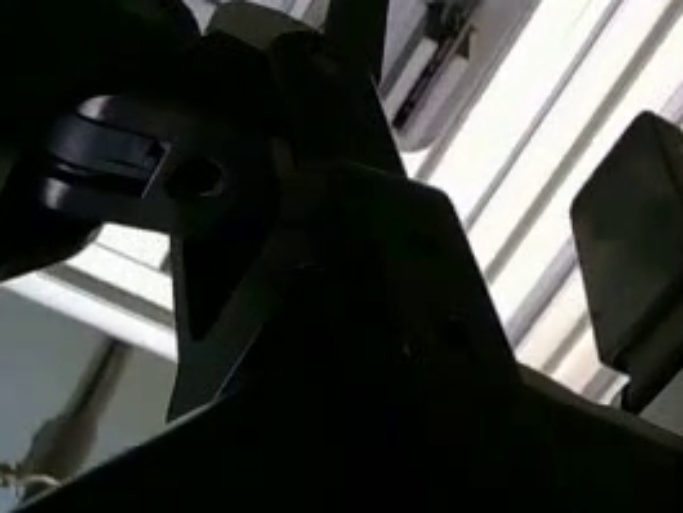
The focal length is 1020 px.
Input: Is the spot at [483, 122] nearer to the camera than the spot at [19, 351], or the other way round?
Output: The spot at [483, 122].
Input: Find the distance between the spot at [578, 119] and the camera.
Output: 318mm.
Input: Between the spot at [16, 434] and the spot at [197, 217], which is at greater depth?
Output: The spot at [16, 434].
